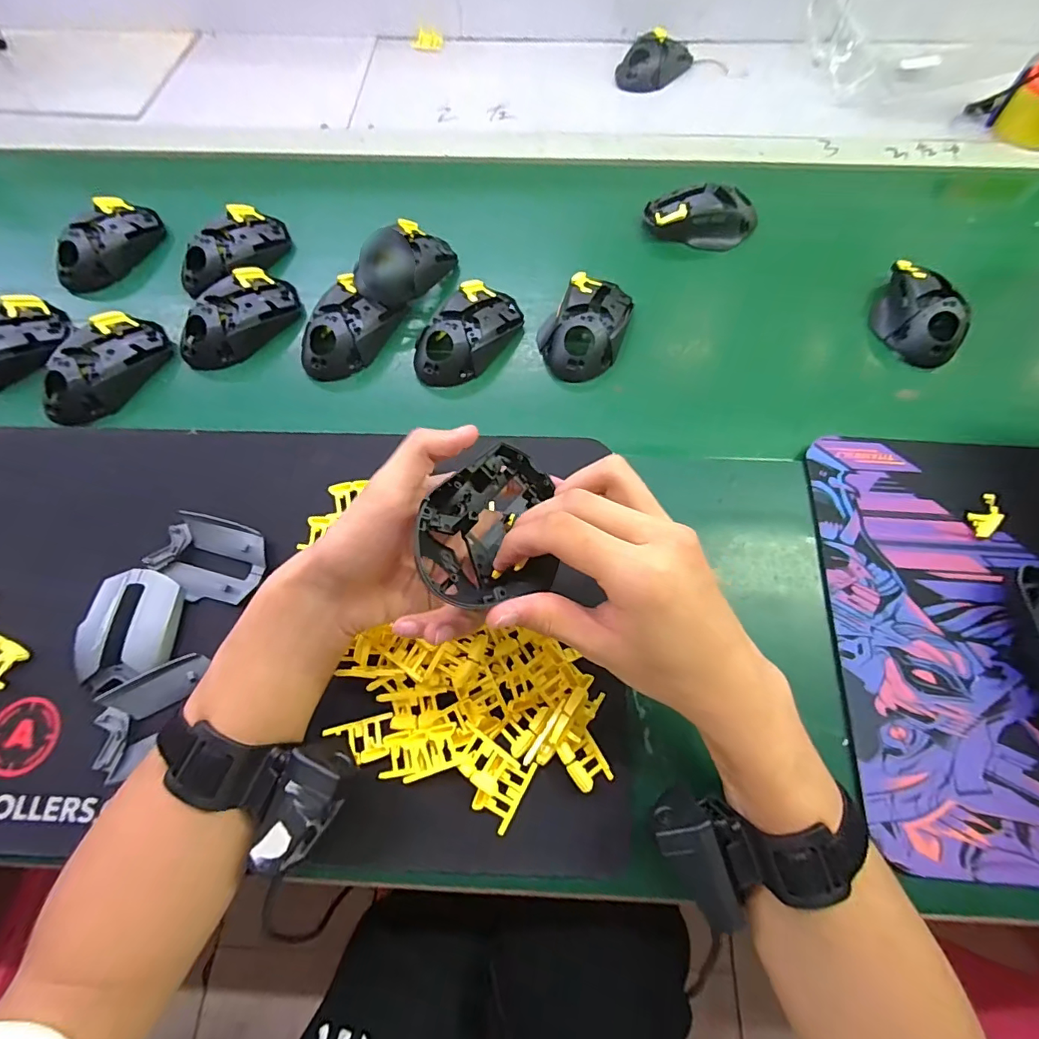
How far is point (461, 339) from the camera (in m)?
0.43
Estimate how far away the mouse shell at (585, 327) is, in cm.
45.3
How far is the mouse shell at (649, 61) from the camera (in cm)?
64.5
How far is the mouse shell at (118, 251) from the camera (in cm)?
50.9
